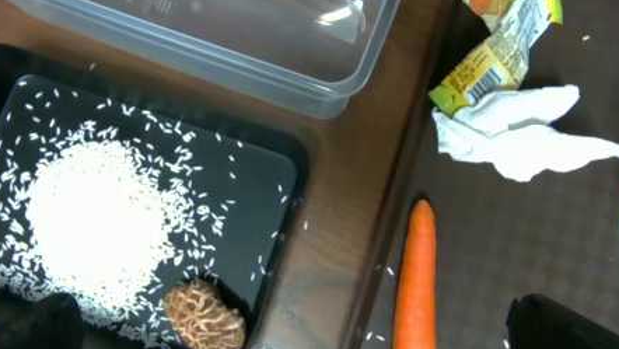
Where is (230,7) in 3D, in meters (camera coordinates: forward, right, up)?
(0.376, -0.067, 0.140)

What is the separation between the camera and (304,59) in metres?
0.366

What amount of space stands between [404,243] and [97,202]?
23.7 cm

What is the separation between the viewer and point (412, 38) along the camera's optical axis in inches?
14.68

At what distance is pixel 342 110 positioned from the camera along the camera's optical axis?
350 millimetres

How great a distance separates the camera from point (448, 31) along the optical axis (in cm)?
36.8

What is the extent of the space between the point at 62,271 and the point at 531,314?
343 mm

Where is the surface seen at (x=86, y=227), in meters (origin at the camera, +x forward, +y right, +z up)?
(0.346, -0.172, -0.041)

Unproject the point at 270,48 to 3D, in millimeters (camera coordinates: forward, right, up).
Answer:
(368, -32, 103)

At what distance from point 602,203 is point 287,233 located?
0.239m

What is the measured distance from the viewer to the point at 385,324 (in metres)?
0.334

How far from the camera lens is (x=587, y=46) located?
367mm

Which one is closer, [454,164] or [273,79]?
[273,79]

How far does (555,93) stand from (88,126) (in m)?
0.355

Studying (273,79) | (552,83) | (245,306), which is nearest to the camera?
(273,79)

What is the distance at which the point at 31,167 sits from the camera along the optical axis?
1.163ft

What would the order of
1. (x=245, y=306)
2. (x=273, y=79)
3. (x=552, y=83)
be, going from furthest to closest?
(x=552, y=83) → (x=245, y=306) → (x=273, y=79)

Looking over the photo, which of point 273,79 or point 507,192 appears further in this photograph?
point 507,192

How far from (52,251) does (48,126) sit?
0.328ft

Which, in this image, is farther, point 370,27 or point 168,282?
point 370,27

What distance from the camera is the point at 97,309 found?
337mm

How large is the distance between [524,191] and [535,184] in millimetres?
10

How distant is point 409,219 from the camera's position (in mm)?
345
